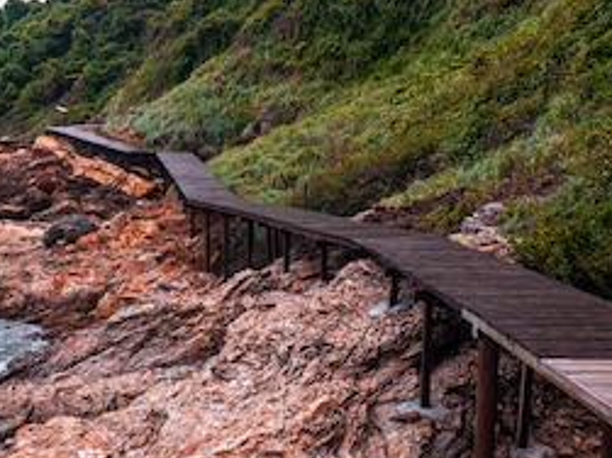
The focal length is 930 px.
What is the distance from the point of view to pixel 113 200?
3462cm

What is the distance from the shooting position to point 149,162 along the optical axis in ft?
120

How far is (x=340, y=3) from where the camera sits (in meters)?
42.7

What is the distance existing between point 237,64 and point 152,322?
31.7 meters

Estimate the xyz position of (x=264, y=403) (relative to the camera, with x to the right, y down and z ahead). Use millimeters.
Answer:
(-553, 2319, 12349)

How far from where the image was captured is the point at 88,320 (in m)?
22.7

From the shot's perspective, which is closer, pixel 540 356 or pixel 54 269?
pixel 540 356

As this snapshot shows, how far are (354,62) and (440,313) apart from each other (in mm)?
27922

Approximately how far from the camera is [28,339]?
73.4 feet

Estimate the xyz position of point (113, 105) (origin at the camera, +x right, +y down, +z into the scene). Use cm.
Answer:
(-1356, -875, 6491)

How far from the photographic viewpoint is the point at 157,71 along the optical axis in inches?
2441

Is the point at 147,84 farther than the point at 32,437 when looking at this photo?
Yes

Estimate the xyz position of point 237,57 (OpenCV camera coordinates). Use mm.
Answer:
(-3552, -8701, 47919)

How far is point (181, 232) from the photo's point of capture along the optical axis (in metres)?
28.7

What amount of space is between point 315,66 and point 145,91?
22955mm

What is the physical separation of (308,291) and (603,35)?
1150 centimetres

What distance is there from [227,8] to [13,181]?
26.8 m

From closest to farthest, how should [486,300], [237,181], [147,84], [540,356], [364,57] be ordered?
[540,356]
[486,300]
[237,181]
[364,57]
[147,84]

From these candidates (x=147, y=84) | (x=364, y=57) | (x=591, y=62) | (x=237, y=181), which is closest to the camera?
(x=591, y=62)

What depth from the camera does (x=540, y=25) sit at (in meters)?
28.5

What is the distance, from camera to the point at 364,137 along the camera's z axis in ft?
97.0

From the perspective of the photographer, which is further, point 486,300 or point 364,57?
point 364,57

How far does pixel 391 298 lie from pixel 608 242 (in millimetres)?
3064
